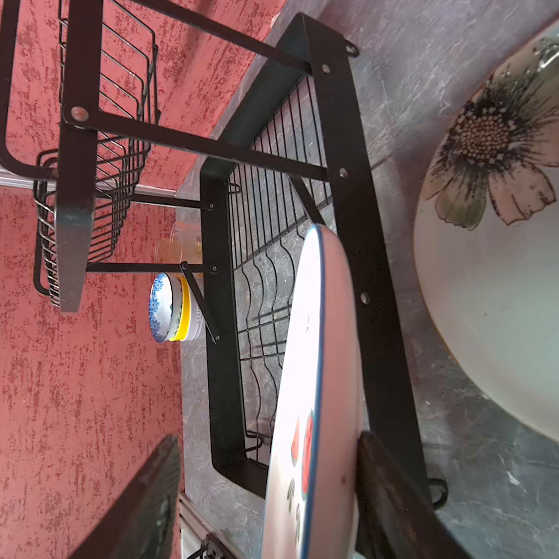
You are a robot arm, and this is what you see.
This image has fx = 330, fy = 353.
**Question:** Suppose the right side of the image were blacked out. Would the flower seen at [509, 134] be hidden?
**Answer:** Yes.

**Question:** Suppose I mirror this picture across its vertical axis. Would the flower seen at [509, 134] then appear on the left or right?
**Answer:** Left.

